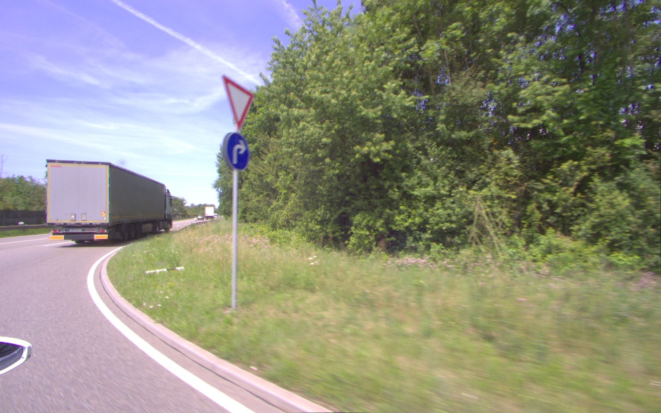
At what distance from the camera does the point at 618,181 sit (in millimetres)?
8341

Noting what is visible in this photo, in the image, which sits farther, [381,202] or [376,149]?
[381,202]

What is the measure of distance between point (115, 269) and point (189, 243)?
4523mm

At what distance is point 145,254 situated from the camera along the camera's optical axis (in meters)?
11.8

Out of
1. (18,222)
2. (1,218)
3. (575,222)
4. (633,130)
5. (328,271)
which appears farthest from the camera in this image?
(18,222)

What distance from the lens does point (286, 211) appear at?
1892 centimetres

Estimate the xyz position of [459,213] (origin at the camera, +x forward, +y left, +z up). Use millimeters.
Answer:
(10330, -3932, -35)

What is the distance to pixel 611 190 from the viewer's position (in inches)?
350

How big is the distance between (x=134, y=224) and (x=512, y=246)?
2037 centimetres

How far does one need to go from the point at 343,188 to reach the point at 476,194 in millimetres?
4615

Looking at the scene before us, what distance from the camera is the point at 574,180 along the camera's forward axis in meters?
9.27

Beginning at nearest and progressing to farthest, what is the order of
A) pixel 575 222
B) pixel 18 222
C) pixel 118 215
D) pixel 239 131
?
pixel 239 131 → pixel 575 222 → pixel 118 215 → pixel 18 222

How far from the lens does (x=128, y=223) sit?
1998 centimetres

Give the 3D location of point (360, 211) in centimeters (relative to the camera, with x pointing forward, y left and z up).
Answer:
(1241, -109, 5)

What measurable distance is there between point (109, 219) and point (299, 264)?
13.0 meters

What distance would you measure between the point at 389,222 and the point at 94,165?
1418 cm

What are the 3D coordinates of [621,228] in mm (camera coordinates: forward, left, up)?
(8374, -7211, -378)

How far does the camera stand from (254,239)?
17.2 metres

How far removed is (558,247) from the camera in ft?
28.9

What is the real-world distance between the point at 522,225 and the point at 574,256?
114 inches

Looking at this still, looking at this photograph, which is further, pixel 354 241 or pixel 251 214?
pixel 251 214

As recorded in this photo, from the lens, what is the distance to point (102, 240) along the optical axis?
19492 millimetres
